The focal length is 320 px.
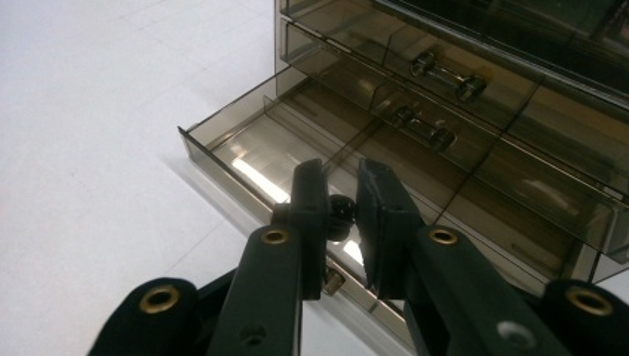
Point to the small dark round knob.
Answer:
[341,209]

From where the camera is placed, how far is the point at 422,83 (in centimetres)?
16.7

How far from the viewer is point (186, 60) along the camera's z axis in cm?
28.3

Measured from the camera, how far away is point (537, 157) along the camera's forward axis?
0.504 ft

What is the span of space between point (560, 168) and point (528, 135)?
0.83 inches

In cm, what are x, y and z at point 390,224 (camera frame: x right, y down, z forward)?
(1.8, 1.1, 7.4)

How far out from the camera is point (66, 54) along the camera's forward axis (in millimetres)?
274

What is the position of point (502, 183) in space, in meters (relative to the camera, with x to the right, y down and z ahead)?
(0.101, 0.003, 0.172)

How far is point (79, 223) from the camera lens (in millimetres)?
185

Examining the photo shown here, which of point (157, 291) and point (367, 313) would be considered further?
point (367, 313)

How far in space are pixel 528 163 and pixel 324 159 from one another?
0.396 ft

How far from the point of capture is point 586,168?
144 mm

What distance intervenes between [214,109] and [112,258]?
0.127m

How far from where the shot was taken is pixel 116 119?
23.4 centimetres

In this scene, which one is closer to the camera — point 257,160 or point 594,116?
point 594,116

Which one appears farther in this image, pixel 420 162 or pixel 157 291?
pixel 420 162

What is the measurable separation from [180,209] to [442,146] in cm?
15.7

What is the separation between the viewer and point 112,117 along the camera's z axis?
0.235 metres
